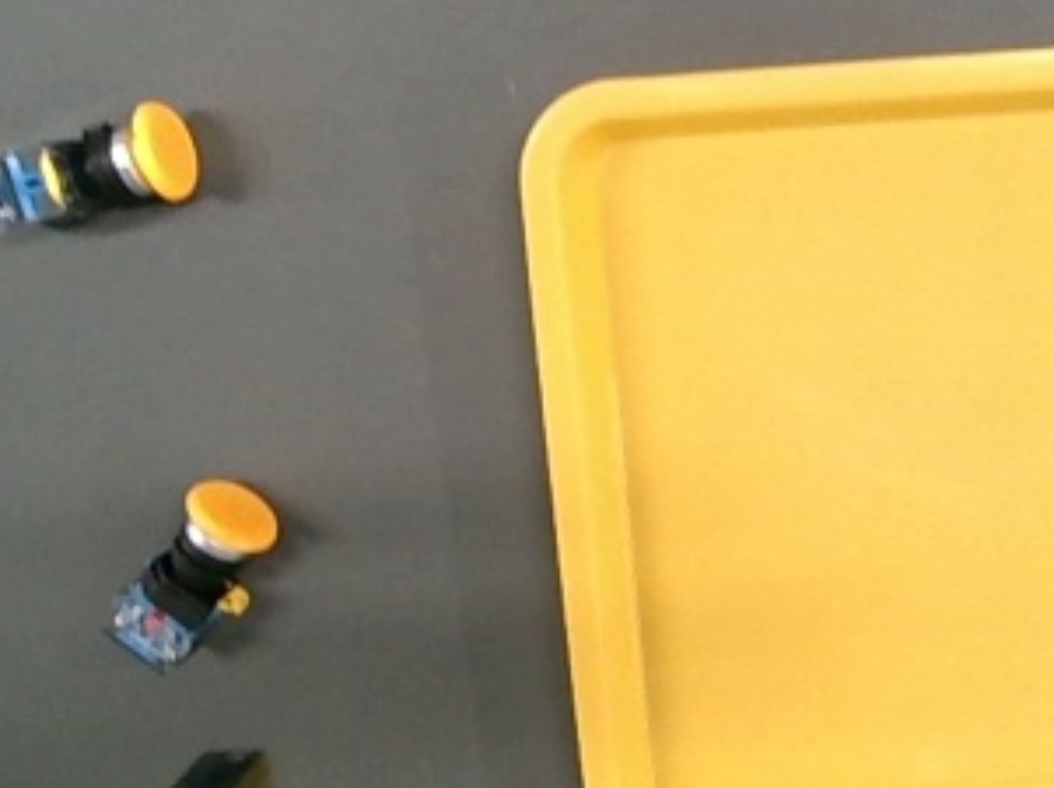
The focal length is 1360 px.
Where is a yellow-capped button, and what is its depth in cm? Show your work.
Location: (159, 138)
Edge pixels: (141, 103), (188, 197)
Size in pixels = √((188 - 141)² + (197 - 103)²) = 105 px
Physical size ≈ 4.0 cm
Distance = focal length · physical size / size in pixels = 1360 · 4.0 / 105 = 51.8 cm
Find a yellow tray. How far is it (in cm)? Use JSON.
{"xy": [891, 323], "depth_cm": 53.9}
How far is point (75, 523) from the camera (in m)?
0.58
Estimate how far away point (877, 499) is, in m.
0.55
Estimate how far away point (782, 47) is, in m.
0.53
